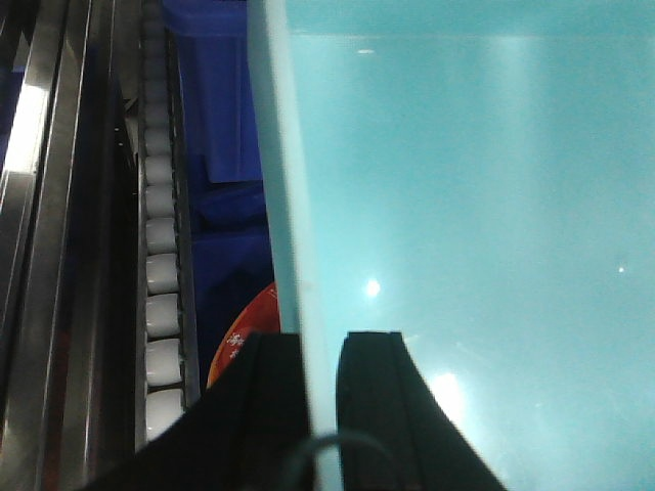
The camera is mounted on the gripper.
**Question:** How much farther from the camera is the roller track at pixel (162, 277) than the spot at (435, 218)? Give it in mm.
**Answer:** 193mm

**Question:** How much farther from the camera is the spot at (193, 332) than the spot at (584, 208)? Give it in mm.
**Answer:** 156mm

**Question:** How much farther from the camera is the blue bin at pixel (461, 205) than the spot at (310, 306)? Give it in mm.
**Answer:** 111mm

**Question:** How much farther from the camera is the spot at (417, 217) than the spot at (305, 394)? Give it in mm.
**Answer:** 125mm

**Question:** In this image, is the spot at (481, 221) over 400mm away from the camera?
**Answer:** No

